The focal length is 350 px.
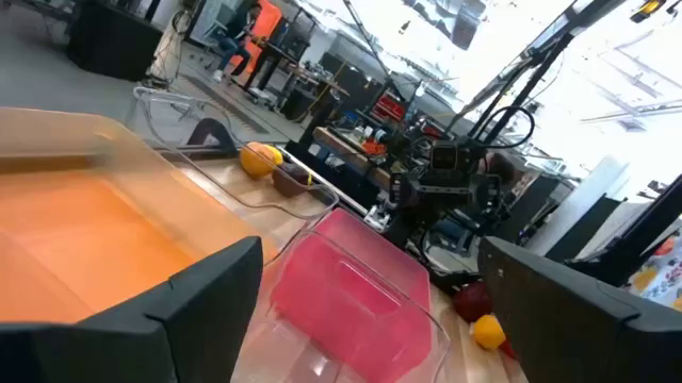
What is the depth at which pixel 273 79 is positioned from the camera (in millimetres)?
5407

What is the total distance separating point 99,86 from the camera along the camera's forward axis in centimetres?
280.9

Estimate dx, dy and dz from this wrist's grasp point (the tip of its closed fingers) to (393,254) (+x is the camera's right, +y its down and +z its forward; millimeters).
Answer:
(75, 83, 473)

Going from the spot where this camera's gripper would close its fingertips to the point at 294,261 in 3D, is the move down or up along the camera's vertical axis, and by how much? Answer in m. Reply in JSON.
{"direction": "down", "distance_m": 0.049}

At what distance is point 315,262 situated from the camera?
350mm

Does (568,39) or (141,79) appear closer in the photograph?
(568,39)

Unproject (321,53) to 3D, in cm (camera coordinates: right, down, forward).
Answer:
(-33.2, -214.3, 523.6)

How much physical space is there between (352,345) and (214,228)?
189 millimetres

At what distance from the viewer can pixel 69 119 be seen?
0.339m

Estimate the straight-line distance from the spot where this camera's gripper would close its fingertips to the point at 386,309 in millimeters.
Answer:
252

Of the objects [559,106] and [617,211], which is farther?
[559,106]

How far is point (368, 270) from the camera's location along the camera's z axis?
1.122ft

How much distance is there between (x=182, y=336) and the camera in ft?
0.206

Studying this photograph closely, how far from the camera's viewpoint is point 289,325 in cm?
36.2

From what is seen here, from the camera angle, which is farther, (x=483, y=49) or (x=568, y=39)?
(x=483, y=49)

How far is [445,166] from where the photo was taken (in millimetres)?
602

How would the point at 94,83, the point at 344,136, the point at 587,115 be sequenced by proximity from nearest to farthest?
the point at 344,136, the point at 94,83, the point at 587,115

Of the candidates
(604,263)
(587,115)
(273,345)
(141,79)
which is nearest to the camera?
(273,345)

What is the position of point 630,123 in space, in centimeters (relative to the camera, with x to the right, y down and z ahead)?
(355.9, -87.5, 422.8)

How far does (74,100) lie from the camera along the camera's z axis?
2362 millimetres

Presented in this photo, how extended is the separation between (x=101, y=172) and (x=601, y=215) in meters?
4.411

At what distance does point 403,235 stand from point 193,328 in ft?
2.310

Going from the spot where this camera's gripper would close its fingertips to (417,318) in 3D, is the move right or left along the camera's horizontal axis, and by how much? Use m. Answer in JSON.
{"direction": "right", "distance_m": 0.062}

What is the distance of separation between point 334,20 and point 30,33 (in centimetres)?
358.2

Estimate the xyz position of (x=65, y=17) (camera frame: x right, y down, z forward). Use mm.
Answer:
(-2392, -1527, 2944)

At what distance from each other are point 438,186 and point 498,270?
1.695 ft

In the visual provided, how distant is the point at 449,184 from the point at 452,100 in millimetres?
4798
